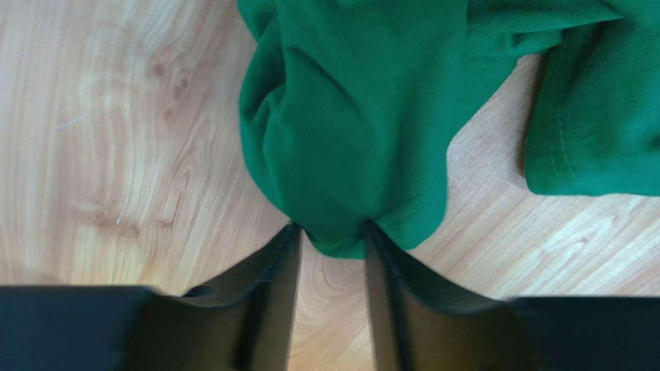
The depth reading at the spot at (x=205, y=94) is 14.0 cm.
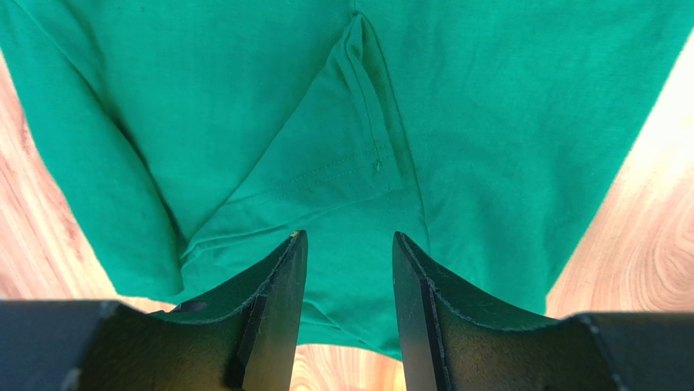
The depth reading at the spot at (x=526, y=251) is 17.8 cm.
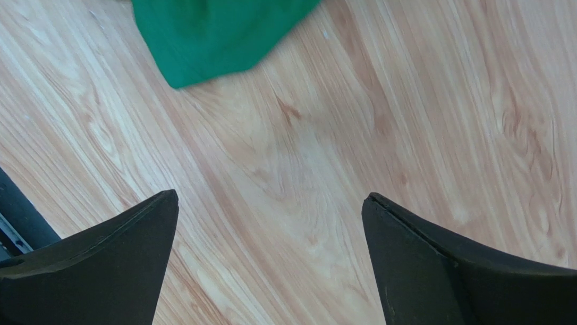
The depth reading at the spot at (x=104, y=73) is 22.7 cm.
